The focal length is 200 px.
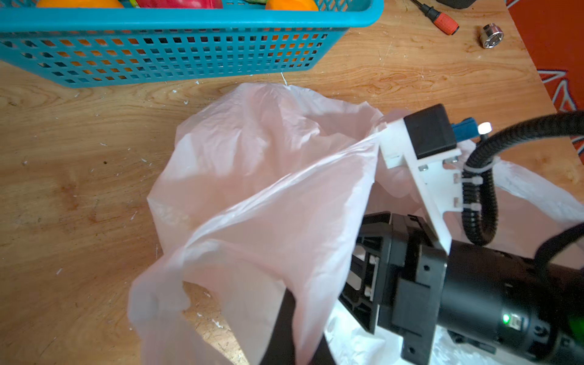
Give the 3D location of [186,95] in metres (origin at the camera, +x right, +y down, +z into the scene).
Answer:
(-0.128, -0.087, 0.238)

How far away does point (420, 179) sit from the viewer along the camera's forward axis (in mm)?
129

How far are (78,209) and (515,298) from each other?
0.335 m

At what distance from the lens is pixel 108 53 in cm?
16.9

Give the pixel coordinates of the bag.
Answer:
(268, 176)

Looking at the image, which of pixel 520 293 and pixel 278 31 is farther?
pixel 278 31

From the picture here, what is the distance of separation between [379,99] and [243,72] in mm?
198

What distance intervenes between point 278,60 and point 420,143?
18.2 centimetres

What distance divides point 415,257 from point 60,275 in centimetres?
28.2

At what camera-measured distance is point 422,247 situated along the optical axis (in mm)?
114

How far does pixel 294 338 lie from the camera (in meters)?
0.063

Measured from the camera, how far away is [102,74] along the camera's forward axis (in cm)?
19.3

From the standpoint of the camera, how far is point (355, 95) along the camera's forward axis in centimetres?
29.8

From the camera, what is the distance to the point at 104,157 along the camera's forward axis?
0.671ft

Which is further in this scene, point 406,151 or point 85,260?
point 85,260

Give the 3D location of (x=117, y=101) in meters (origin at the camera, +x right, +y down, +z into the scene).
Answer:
(-0.192, -0.075, 0.219)

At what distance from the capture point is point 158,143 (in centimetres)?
21.9

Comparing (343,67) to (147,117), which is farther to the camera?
(343,67)

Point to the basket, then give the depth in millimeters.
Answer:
[189,22], 143 millimeters
